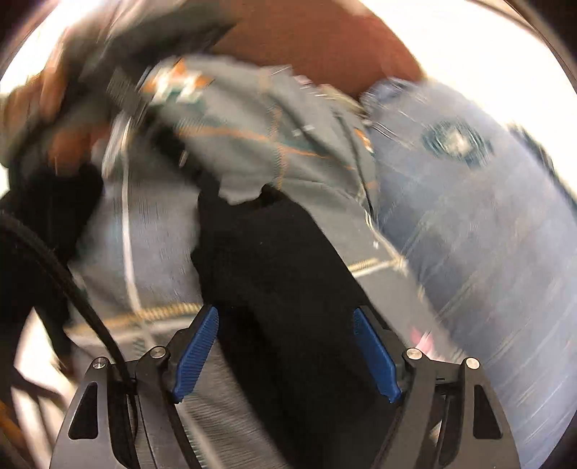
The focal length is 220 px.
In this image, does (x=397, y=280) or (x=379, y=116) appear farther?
(x=379, y=116)

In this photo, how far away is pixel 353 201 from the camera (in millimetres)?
359

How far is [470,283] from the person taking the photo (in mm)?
313

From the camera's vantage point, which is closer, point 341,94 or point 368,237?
point 368,237

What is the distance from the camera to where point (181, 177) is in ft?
0.635

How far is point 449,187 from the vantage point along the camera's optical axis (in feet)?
1.162

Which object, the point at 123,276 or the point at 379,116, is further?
the point at 379,116

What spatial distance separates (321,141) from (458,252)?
0.330 meters

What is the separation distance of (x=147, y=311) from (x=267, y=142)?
0.219 m

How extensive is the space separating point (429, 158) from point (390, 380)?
49.2cm

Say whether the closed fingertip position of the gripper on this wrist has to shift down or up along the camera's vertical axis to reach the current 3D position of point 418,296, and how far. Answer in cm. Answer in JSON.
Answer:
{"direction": "down", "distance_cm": 3.4}

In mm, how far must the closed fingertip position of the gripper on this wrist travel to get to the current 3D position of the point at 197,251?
74

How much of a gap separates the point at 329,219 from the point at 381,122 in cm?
39.1

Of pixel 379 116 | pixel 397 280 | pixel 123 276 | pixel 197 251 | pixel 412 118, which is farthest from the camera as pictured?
pixel 379 116

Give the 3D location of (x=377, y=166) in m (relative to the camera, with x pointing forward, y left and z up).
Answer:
(0.450, -0.209, 0.184)

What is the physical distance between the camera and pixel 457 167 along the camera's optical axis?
1.131ft

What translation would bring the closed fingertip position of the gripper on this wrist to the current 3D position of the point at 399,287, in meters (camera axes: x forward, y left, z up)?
(0.117, -0.140, -0.013)

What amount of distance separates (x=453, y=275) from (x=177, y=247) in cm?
45.4

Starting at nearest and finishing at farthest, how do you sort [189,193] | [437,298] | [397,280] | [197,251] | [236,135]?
1. [197,251]
2. [189,193]
3. [236,135]
4. [397,280]
5. [437,298]

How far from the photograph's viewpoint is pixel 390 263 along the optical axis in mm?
273

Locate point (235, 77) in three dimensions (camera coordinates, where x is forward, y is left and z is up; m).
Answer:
(0.201, 0.059, 0.202)

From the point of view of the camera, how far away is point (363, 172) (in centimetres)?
36.9

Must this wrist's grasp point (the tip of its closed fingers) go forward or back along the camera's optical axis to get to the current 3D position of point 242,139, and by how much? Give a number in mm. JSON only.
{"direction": "forward", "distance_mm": 92}

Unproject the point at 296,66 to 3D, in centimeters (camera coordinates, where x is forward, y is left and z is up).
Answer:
(40.1, -2.8, 43.3)

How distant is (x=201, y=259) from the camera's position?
0.481ft

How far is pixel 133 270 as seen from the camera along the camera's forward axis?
11.3 cm

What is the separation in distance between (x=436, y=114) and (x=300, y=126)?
1.309 feet
